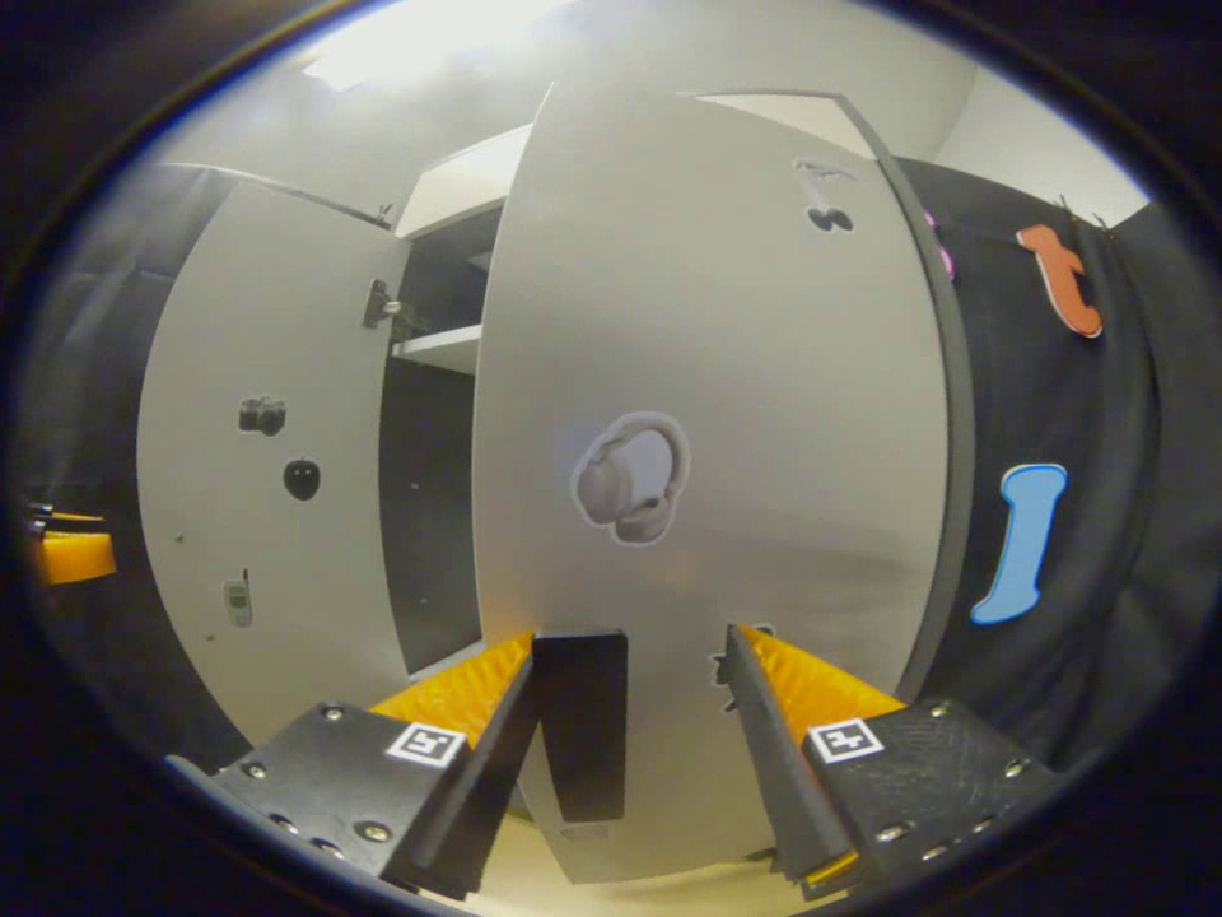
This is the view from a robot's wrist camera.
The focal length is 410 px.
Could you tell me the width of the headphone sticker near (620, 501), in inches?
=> Best guess: 1.6 inches.
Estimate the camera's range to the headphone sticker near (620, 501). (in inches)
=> The camera is 6.0 inches from the headphone sticker near (620, 501).
